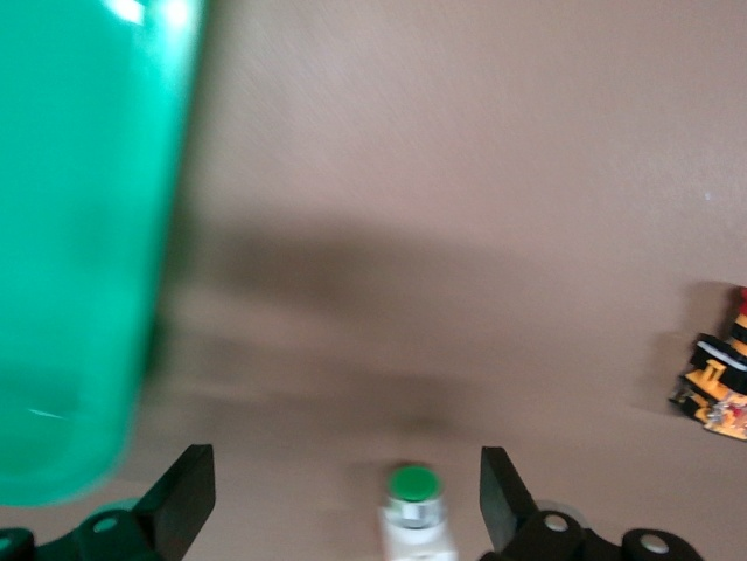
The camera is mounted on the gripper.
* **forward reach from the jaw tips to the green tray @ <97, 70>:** 1.7 cm
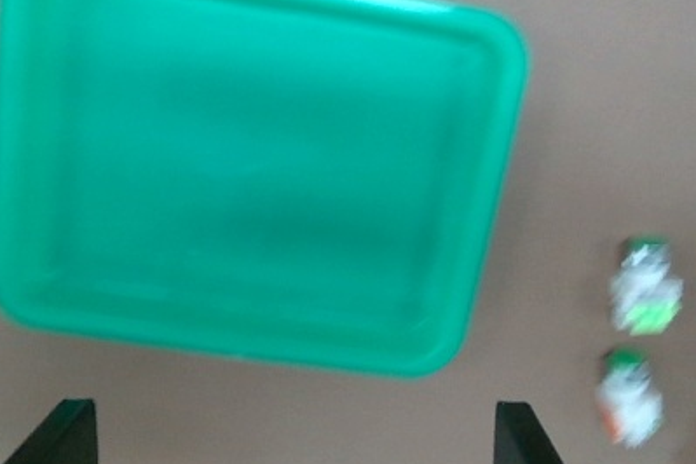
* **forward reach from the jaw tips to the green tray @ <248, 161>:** 31.4 cm
